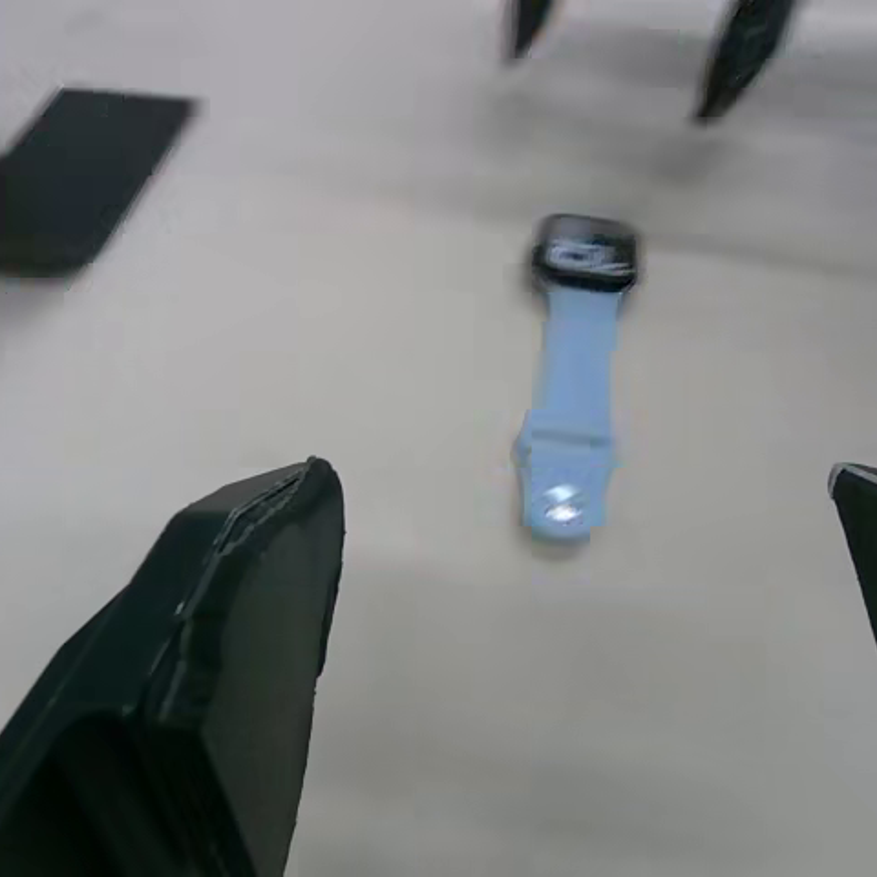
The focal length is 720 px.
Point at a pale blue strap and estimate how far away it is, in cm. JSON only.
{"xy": [565, 457], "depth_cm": 19.7}
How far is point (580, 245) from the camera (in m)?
0.24
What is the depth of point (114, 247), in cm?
24.1
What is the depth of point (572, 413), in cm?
20.7
